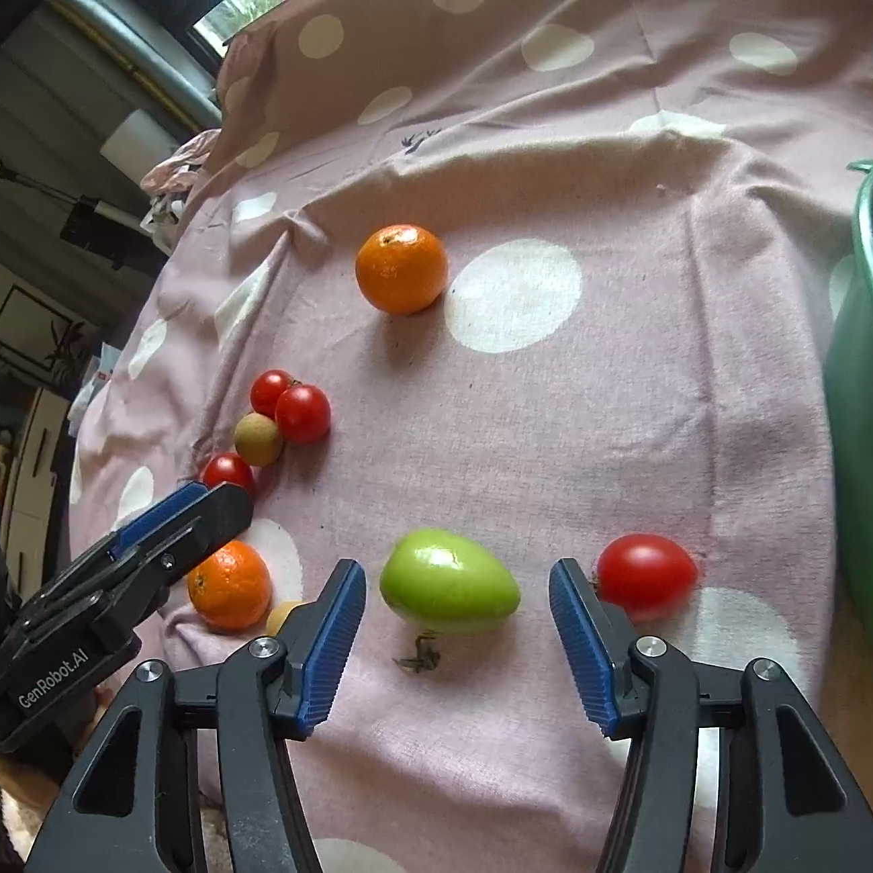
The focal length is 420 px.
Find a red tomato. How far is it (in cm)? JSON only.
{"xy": [646, 573], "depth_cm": 10.6}
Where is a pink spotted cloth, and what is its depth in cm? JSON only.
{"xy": [597, 437], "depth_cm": 14.6}
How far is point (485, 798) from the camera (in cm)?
9.0
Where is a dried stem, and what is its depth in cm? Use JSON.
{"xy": [419, 655], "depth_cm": 14.6}
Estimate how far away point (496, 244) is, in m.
0.199
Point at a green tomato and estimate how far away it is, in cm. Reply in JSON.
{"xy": [450, 581], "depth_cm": 12.0}
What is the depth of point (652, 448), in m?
0.133
